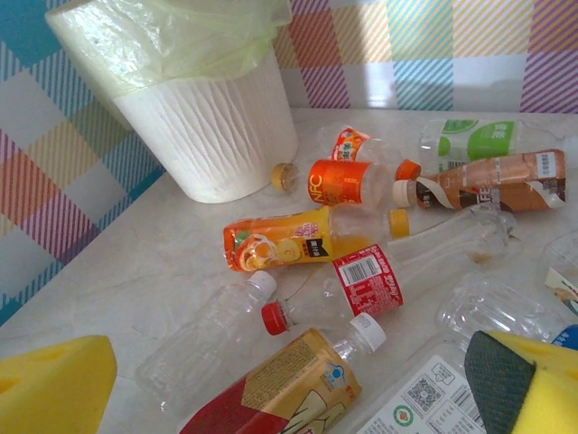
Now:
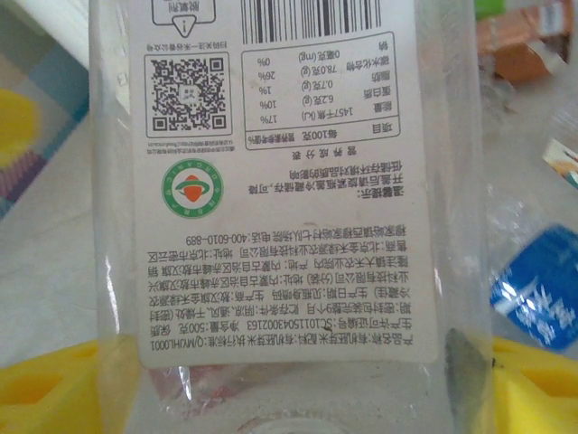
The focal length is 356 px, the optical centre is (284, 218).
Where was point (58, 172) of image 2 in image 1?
[106, 244]
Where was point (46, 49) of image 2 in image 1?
[118, 141]
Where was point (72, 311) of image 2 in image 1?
hidden
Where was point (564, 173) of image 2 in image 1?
[563, 299]
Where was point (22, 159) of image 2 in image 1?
[77, 229]
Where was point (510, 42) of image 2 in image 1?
[512, 180]
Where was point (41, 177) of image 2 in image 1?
[90, 247]
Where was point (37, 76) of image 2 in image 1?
[106, 161]
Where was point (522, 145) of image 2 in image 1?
[527, 268]
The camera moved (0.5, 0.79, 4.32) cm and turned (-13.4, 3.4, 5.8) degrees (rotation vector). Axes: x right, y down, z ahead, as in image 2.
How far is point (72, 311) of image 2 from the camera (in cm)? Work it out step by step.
Same point in image 1: hidden, so can't triangulate
Depth ≈ 37.7 cm
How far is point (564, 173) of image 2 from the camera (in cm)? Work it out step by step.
Same point in image 1: (563, 299)
Lens distortion: small
Without the rotation = (563, 299) rotated by (13.4, -3.4, -5.8) degrees = (529, 187)
Shift in x = 529 - 564 = -35 px
Pixels from centre = 529 - 284 = 245 px
Depth = (focal length × move right - pixels from centre × move ahead) / shift = (356 × 0.5 - 245 × 4.32) / (-35) = (178 - 1058.4) / (-35) = -880.4 / (-35) = 25.2 cm
